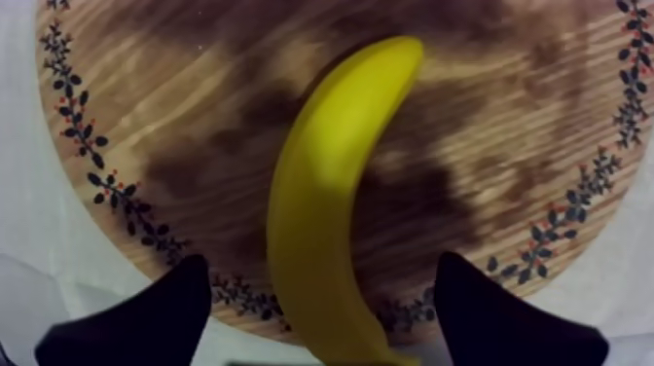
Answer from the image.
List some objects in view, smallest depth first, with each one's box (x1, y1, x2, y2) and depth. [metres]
1. yellow banana: [267, 37, 423, 366], 0.120 m
2. round wooden board: [37, 0, 654, 344], 0.147 m

